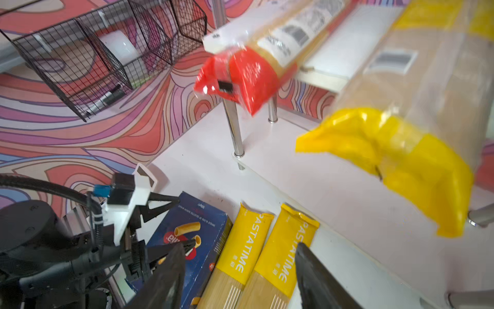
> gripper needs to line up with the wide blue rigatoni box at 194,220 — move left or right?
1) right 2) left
2)
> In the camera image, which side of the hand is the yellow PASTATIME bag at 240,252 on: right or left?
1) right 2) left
1)
